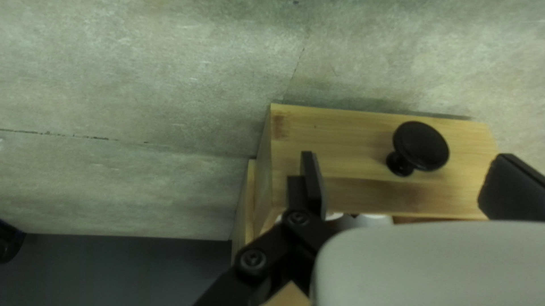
Q1. What depth does the camera see point (197,231) at in millimeters? Just the number.
A1. 471

Q2. What depth does the camera see point (117,245) at in millimeters? Just the number.
A2. 499

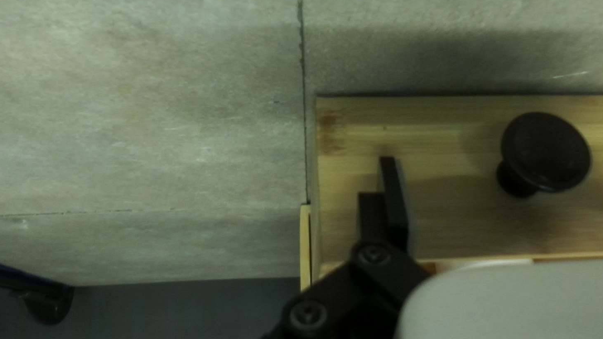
Q3. What depth does the camera see point (435,60) at in millimeters? Just the number.
A3. 165

Q4. What depth does the camera see point (273,178) at in millimeters? Just the number.
A4. 272

